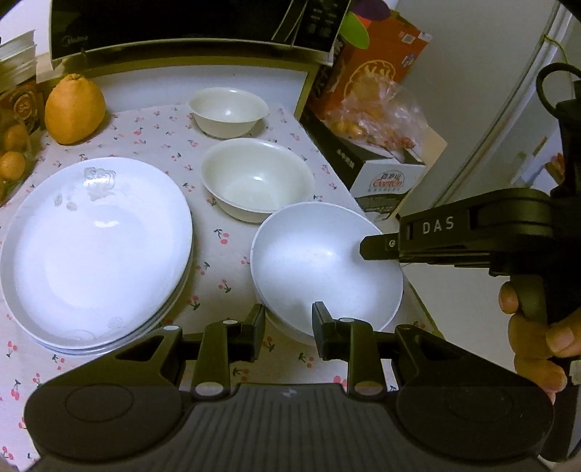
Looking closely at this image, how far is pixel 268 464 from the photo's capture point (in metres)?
0.037

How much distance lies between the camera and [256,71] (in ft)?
1.285

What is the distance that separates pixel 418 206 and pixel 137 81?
753 millimetres

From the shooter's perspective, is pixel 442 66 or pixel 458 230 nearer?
pixel 458 230

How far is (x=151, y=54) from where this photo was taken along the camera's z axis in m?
0.296

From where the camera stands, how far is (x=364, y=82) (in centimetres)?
54.0

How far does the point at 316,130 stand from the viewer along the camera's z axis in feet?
2.117

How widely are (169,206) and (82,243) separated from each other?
84mm

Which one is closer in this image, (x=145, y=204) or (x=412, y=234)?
(x=412, y=234)

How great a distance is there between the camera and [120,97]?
316mm

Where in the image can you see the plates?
(94, 250)

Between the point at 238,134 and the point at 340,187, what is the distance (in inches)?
5.87

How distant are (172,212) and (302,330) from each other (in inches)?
5.22

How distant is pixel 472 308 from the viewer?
741 mm

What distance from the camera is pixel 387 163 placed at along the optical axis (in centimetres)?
56.9

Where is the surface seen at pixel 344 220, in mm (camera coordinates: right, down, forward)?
(43, -20, 202)

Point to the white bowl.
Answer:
[319, 261]

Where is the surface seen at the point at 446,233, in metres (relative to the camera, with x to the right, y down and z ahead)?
(0.067, -0.006, 0.101)

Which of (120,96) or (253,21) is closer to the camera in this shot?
(253,21)
